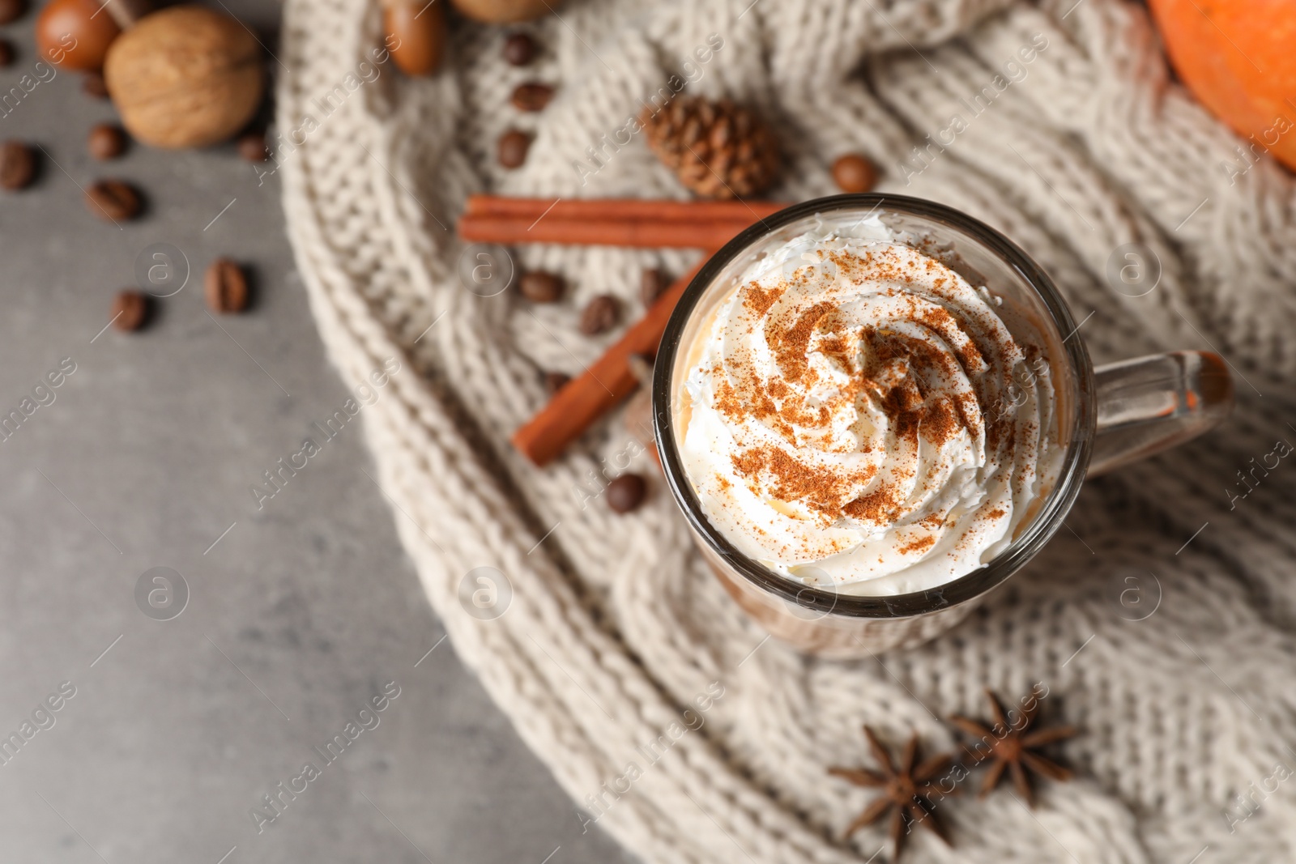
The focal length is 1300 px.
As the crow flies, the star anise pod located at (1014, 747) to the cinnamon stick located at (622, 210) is 16.0 centimeters.
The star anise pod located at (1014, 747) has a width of 3.1 centimeters.
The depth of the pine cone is 31.9 centimeters.
